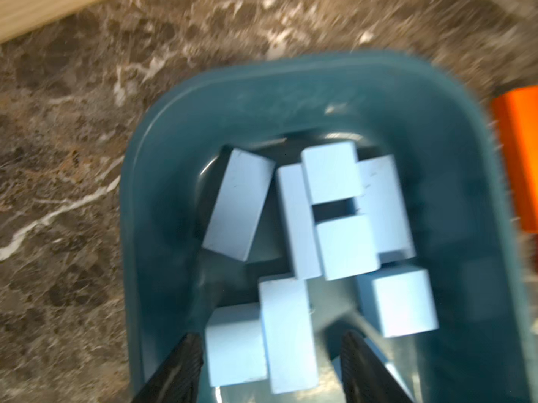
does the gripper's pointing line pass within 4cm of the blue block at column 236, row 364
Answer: Nope
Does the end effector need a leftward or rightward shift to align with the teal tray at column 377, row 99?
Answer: To bring the tool in line with the teal tray at column 377, row 99, nudge it right.
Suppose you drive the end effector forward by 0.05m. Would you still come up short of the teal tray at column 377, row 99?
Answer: Yep
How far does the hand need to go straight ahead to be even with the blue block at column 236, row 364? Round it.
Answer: The forward offset of the blue block at column 236, row 364 from the gripper's fingertips along the gripper's axis is 0.02m.
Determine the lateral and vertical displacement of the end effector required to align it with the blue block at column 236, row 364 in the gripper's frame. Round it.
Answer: The in-plane displacement from the gripper axis to the blue block at column 236, row 364 amounts to 0.02m left and 0.05m down.
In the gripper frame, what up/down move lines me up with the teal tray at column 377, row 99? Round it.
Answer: The gripper's vertical error to the teal tray at column 377, row 99, expressed in its own frame, is 0.07m up.
